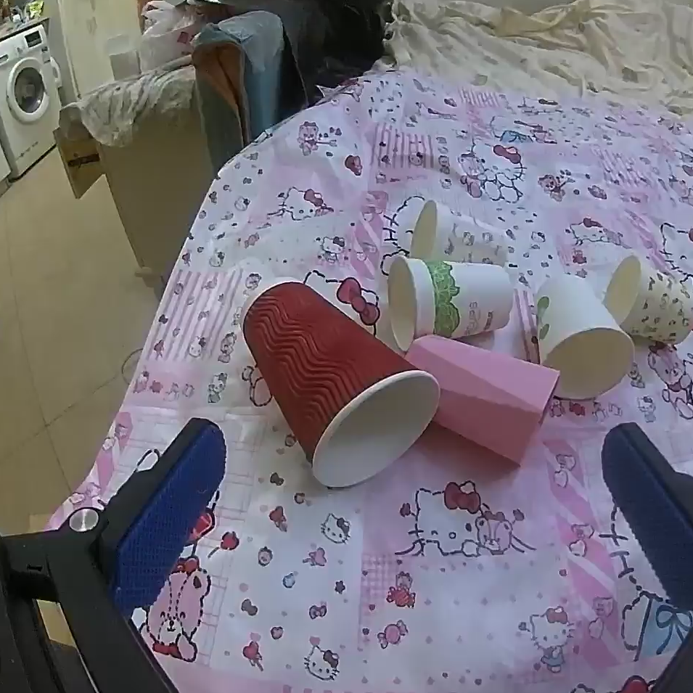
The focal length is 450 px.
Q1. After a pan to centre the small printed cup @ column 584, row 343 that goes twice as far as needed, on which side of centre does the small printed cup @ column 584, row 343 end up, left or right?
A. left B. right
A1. A

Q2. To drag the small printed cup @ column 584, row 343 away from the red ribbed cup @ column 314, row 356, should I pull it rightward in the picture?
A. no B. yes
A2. B

